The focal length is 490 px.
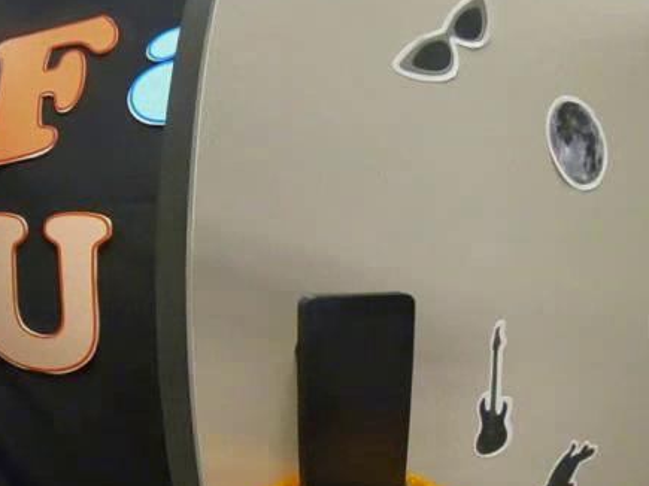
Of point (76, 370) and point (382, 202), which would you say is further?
point (76, 370)

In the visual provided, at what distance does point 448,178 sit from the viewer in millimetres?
178

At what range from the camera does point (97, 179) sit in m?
0.723

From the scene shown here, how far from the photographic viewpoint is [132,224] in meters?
0.720

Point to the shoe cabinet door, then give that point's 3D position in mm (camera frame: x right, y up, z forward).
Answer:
(340, 166), at (5, 30, 164)

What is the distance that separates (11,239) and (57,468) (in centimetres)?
46.8

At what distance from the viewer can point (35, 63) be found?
2.413 feet

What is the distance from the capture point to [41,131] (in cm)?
72.4

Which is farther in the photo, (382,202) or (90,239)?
(90,239)

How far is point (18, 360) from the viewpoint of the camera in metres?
0.696

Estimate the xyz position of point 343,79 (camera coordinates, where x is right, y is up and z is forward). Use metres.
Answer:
(0.006, 0.067, 0.166)

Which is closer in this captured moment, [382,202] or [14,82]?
[382,202]

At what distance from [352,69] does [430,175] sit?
53 mm

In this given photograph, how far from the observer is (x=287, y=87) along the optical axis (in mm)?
159

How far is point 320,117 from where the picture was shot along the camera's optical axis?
0.163 m

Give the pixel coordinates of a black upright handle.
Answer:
(355,389)

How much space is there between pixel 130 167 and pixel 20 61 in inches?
14.81

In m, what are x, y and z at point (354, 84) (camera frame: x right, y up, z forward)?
(0.010, 0.066, 0.167)

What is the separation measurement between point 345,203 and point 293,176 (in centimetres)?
2.1
